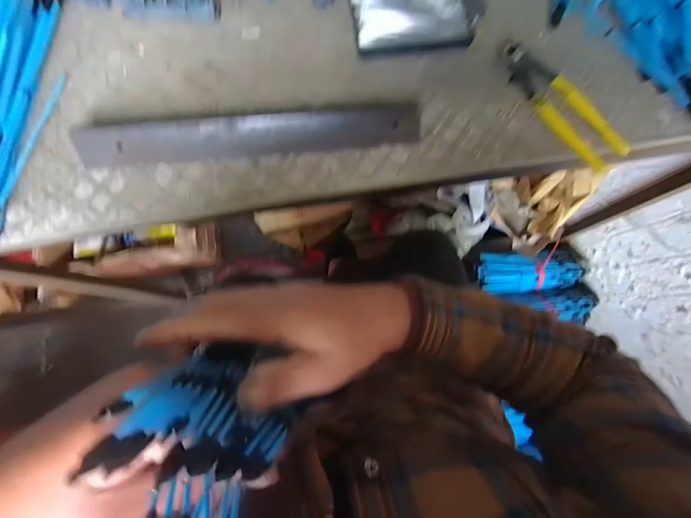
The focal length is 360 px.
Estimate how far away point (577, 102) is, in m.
0.38
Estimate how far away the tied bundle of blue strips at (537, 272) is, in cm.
95.4
